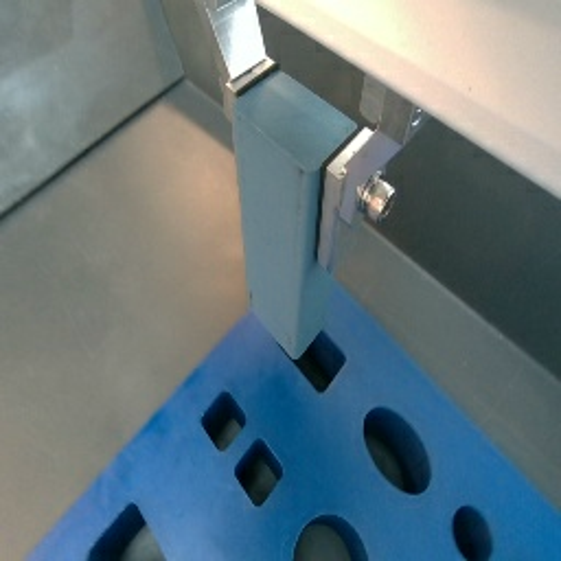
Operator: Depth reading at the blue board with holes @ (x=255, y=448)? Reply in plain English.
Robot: I'd say 22.1 cm.
